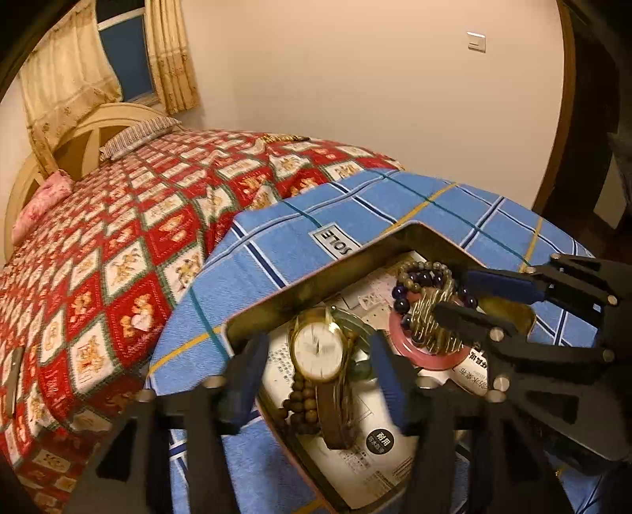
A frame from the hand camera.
- Depth to the point at column 503, row 137, please. Answer in m. A rough figure will do. Leave out the unit.
= 0.75
- Tell me the distance between the point at column 268, row 441 and the point at column 377, row 426. Answer in m. A rough figure will do. Leave out the unit.
= 0.07
- How much distance separates the camera from the point at column 177, row 314 in m? A rough figure will do. Leave out the unit.
= 0.21
- Which lies at a shorter distance from the camera: the point at column 161, row 174 or the point at column 268, row 441?
= point at column 268, row 441
- Checking: how far is the point at column 377, row 426 from my camera right now in m? A rough figure will do. Leave out the unit.
= 0.14
- how far is the point at column 177, row 314 from the point at column 190, row 382 in real life
Answer in m. A rough figure will do. Leave out the unit.
= 0.08
- Now determine: the point at column 460, row 161 or the point at column 190, row 382, which is farther from the camera?
= point at column 460, row 161
- need distance the point at column 503, row 137 to the point at column 161, row 174
Answer in m. A rough figure will do. Leave out the unit.
= 1.38
